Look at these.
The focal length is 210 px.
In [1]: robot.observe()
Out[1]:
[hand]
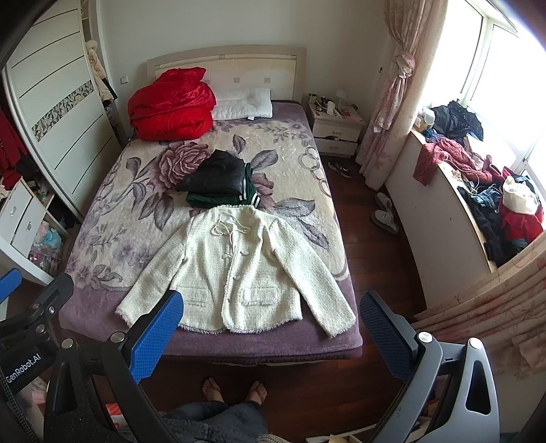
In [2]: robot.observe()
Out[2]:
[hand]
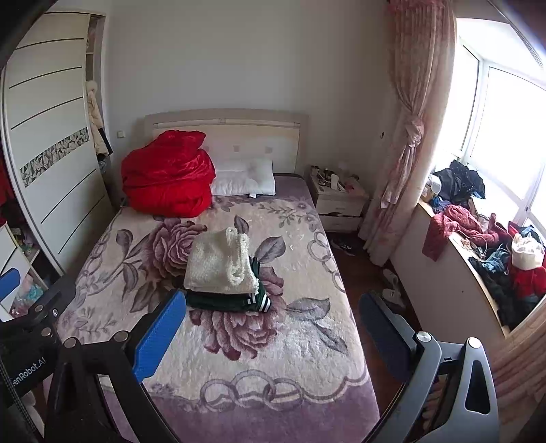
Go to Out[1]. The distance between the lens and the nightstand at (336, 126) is 1.79m.
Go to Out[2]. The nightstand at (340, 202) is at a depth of 1.98m.
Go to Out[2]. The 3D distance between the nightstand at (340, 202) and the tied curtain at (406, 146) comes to 0.88m.
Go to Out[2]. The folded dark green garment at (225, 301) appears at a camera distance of 0.88m.
